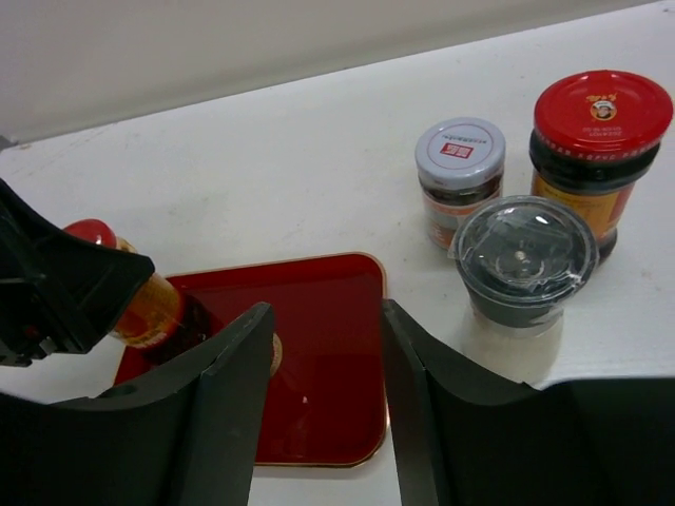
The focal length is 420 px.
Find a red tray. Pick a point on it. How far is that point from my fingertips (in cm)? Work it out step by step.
Where the fingertips would meet: at (325, 310), depth ≈ 14.9 cm
Red tray: at (324, 419), depth ≈ 30.4 cm
Ahead = object depth - fingertip depth = 30.4 - 14.9 = 15.5 cm
Right of the fingertips ≈ -0.6 cm
Down from the fingertips ≈ 10.0 cm
Straight-line distance = sqrt(ahead^2 + right^2 + down^2) = sqrt(15.5^2 + (-0.6)^2 + 10.0^2) = 18.5 cm
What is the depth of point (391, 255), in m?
0.368
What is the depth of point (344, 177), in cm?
43.7
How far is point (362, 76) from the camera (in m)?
0.527
